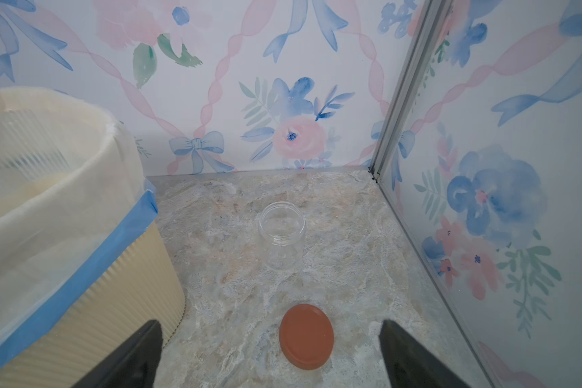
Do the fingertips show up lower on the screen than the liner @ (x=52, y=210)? Yes.
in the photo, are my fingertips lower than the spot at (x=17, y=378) No.
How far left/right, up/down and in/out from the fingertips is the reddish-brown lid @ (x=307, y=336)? Right: 4.9 centimetres, down: 23.5 centimetres, forward: 16.2 centimetres.
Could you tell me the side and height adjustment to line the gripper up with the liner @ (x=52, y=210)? Left: 14.0 centimetres, up: 2.0 centimetres.
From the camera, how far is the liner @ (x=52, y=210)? 14.3 centimetres.
